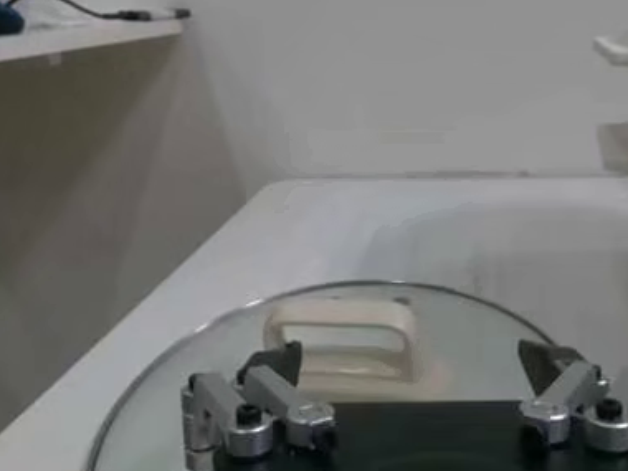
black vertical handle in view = 0
estimated depth of the point at column 420, row 397 = 29 cm
measured depth of the cream handle = 31 cm
